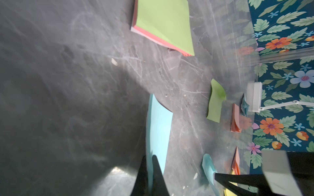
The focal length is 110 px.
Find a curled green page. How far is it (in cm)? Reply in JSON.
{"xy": [215, 101], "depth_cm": 23.1}
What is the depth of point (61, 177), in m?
0.070
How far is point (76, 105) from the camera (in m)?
0.074
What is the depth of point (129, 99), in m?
0.100
